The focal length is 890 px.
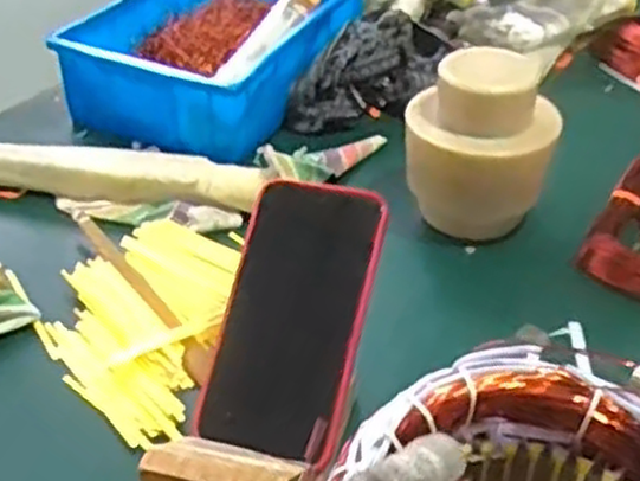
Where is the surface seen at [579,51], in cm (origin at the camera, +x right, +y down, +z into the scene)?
(27.6, -20.1, 96.1)

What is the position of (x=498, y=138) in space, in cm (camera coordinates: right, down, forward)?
(13.0, -7.5, 65.6)

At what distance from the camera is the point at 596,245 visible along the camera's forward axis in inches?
26.07

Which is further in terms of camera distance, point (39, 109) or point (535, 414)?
point (39, 109)

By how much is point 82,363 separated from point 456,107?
316 mm

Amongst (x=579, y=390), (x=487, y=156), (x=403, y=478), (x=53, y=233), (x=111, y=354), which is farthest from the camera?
(x=53, y=233)

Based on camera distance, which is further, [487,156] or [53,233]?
[53,233]

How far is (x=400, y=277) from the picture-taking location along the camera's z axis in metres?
0.623

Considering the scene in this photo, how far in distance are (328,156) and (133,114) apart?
0.184 m

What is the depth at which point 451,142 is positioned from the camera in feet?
2.112

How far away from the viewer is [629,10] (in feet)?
3.061

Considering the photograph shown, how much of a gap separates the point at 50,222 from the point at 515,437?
19.95 inches

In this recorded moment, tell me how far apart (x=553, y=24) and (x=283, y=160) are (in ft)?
1.164

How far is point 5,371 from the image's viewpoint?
0.567 meters

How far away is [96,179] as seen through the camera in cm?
72.8

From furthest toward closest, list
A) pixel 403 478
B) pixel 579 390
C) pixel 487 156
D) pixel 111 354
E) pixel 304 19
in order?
pixel 304 19 > pixel 487 156 > pixel 111 354 > pixel 579 390 > pixel 403 478

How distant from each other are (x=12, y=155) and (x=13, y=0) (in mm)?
1110

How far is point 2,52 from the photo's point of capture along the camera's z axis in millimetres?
1768

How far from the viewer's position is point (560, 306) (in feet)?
2.109

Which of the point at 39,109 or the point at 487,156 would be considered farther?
the point at 39,109

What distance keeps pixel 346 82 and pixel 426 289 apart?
0.848ft

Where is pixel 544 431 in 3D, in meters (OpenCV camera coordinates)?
(0.085, 0.073, 0.339)

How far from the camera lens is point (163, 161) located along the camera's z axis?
0.712 metres
